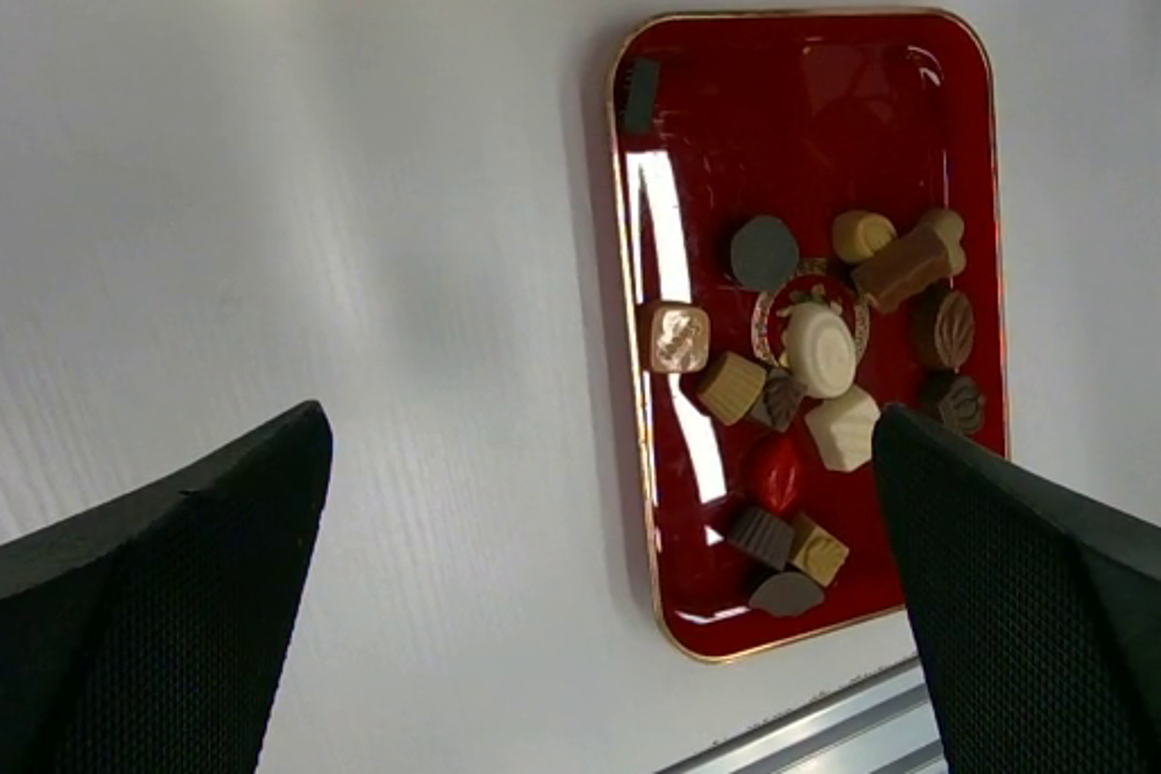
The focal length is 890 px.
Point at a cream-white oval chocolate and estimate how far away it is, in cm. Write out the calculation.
Location: (822, 351)
Edges: (821, 306), (821, 397)
Size in pixels = 397 - 306 = 91 px
True size ≈ 3.5 cm
Depth = focal length · true size / size in pixels = 890 · 3.5 / 91 = 34.2 cm
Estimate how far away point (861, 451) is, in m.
0.351
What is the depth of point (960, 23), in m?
0.347
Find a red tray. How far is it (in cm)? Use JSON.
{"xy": [802, 118], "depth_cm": 34.8}
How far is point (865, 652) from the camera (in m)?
0.383
